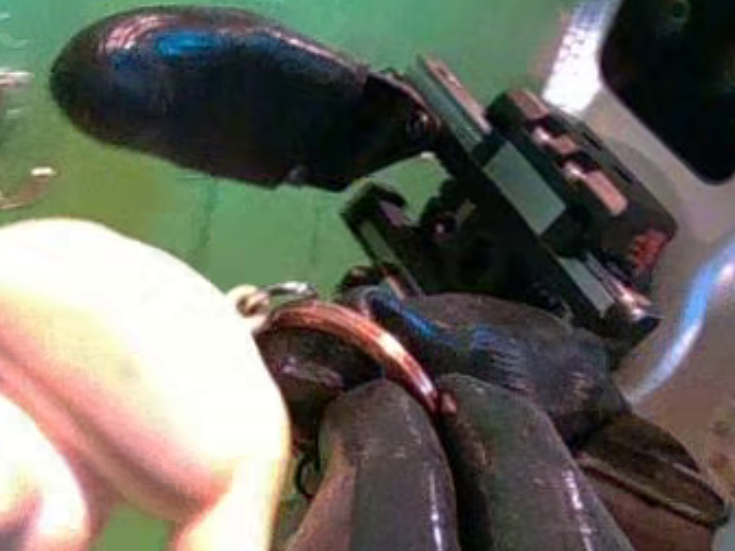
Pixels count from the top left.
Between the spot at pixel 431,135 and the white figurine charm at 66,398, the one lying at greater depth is the spot at pixel 431,135.
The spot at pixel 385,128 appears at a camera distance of one hundred sixty-nine millimetres.
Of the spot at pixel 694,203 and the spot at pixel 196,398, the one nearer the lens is the spot at pixel 196,398.
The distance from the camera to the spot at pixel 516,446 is eighty millimetres.
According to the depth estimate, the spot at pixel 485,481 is seventy-six millimetres from the camera.
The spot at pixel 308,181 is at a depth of one hundred sixty-six millimetres.
